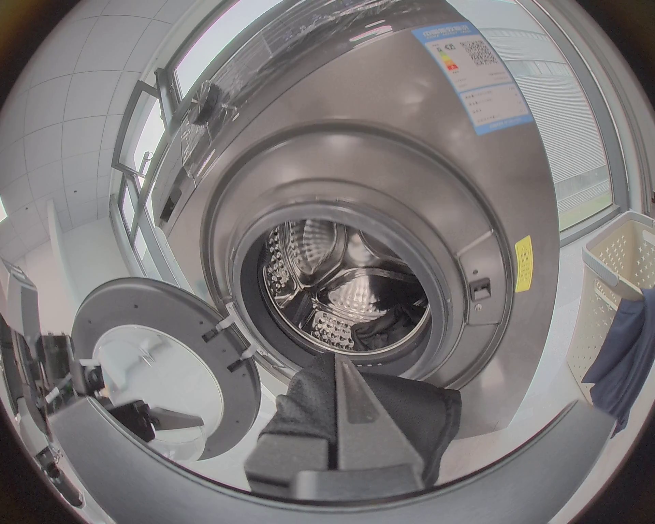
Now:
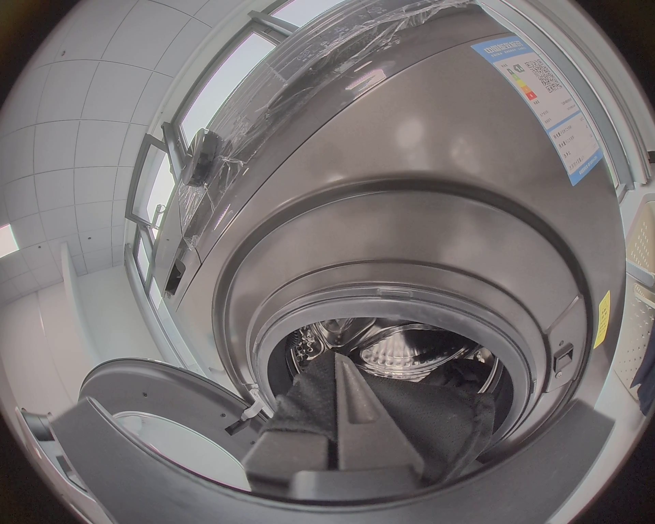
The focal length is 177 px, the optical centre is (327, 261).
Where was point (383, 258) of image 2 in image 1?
[324, 177]
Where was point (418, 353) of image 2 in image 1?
[375, 300]
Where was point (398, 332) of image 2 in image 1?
[360, 276]
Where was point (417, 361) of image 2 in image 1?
[378, 307]
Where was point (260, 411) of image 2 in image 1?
[232, 324]
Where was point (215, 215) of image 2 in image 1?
[212, 145]
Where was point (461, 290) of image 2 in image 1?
[377, 203]
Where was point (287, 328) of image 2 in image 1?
[257, 232]
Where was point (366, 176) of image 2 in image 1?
[315, 120]
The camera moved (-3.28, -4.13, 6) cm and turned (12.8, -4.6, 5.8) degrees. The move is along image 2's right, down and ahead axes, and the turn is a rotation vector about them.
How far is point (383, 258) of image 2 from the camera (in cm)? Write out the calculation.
Same point in image 1: (324, 177)
Lens distortion: small
With the camera's turn undone = (324, 177) rotated by (-12.8, 4.6, -5.8) degrees = (332, 221)
Shift in x = 332 − 383 = -51 px
Pixels from centre = 332 − 327 = 5 px
Depth = (focal length × move right − pixels from centre × move ahead) ÷ shift = (177 × (-3.28) − 5 × 6) ÷ (-51) = (-580.56 − 30) ÷ (-51) = -610.56 ÷ (-51) = 12.0 cm
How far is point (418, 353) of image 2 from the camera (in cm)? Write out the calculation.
Same point in image 1: (375, 300)
Lens distortion: too large to triangulate
Depth ≈ 43.4 cm
